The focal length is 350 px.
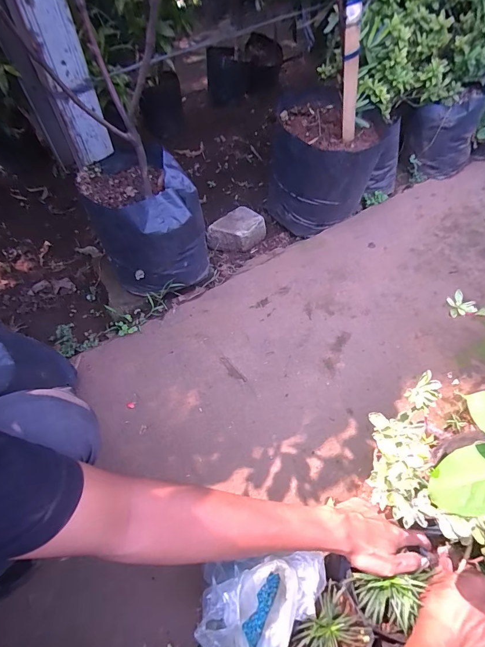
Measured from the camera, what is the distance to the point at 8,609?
48.4 centimetres

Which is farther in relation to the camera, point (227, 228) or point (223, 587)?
point (227, 228)

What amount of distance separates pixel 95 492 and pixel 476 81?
116.3 cm

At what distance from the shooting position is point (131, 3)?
0.960m

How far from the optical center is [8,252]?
98.0cm

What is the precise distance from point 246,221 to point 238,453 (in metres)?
0.585

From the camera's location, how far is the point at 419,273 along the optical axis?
0.828 metres

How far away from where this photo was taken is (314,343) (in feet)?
2.418

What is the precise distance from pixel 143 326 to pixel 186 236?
22.0cm

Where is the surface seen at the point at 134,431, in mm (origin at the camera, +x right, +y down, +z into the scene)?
(-201, 199, 638)

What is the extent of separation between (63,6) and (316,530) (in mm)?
805

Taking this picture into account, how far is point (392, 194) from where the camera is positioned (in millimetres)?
1014

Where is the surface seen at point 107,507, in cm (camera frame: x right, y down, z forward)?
(-11.9, 16.2, 30.1)

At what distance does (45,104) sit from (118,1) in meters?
0.343

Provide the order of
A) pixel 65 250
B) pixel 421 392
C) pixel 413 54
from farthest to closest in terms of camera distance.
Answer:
pixel 65 250, pixel 413 54, pixel 421 392

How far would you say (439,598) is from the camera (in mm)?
397

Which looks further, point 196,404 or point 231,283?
point 231,283

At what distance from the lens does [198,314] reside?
2.556 ft

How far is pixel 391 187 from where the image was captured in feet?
3.315

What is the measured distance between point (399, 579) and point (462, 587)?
0.067 m

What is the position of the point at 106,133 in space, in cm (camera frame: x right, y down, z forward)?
(-25.6, -35.5, 66.2)

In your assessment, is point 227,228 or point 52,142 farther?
point 52,142

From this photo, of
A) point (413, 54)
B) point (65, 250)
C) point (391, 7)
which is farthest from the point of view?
point (65, 250)
